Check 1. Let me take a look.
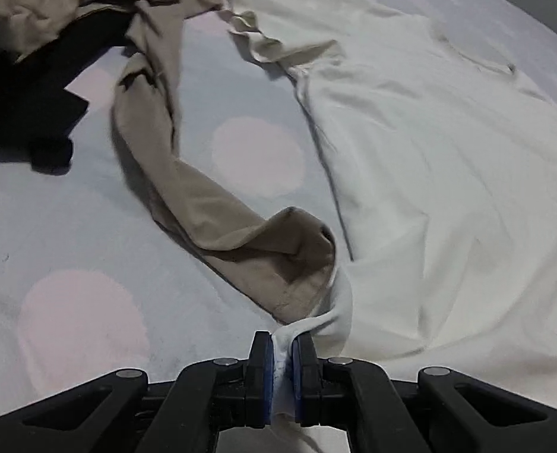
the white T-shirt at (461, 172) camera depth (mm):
361
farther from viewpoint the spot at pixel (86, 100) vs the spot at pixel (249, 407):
spot at pixel (86, 100)
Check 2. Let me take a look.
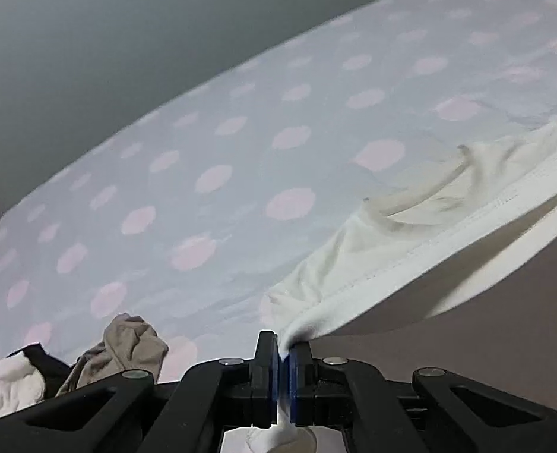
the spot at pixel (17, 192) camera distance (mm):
1694
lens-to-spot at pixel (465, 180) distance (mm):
486
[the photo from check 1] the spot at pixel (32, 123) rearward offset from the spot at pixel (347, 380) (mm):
137
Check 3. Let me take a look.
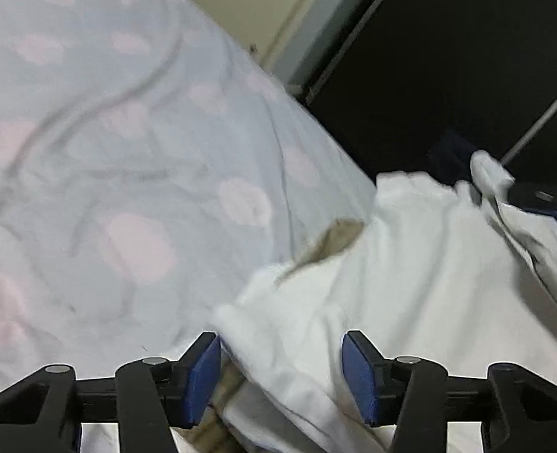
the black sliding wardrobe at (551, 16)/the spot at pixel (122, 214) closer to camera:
spot at pixel (122, 214)
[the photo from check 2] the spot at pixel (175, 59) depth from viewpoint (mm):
1601
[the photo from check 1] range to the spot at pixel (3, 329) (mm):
177
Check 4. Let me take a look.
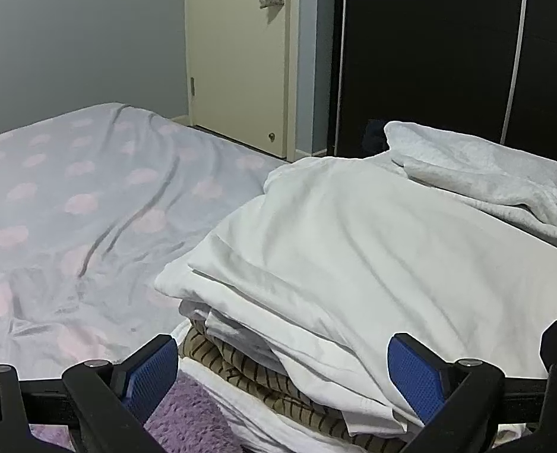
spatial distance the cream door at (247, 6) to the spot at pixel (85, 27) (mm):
857
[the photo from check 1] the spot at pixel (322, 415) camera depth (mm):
98
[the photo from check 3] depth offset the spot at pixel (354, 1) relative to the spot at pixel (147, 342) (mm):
1330
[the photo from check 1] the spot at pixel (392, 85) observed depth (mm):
410
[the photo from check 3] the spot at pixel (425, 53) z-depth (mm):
1516
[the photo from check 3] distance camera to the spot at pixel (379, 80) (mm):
1669
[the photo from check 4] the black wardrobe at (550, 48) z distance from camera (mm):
1225
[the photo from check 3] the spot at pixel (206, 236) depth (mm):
419
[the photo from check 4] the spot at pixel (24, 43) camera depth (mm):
1772
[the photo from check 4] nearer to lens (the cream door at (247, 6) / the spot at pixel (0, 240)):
spot at pixel (0, 240)
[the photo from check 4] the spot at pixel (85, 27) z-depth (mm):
1974
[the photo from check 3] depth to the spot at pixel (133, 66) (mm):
569
